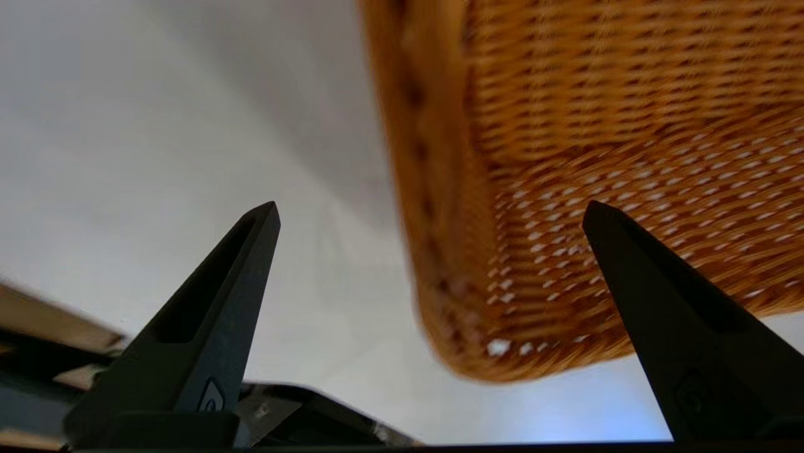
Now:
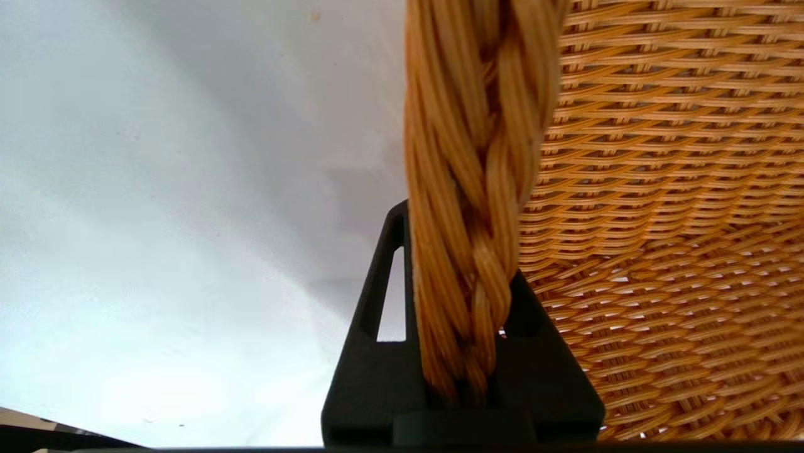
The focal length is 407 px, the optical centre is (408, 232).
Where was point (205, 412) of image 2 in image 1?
hidden
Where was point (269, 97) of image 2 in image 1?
out of view
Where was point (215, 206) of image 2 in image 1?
[248, 97]
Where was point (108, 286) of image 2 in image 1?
[148, 181]
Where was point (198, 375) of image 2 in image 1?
hidden
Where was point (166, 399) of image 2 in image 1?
hidden
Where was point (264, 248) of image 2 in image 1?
[293, 147]
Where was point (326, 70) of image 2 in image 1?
out of view
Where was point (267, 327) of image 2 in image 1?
[294, 238]
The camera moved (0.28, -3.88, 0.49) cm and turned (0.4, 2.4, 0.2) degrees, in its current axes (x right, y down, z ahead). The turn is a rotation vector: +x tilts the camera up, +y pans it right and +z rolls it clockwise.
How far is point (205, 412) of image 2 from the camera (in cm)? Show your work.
Same point in image 1: hidden, so can't triangulate
Depth by eye ≈ 21.0 cm
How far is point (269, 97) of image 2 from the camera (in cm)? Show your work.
Same point in image 1: out of view, so can't triangulate
Depth by eye ≈ 12.3 cm
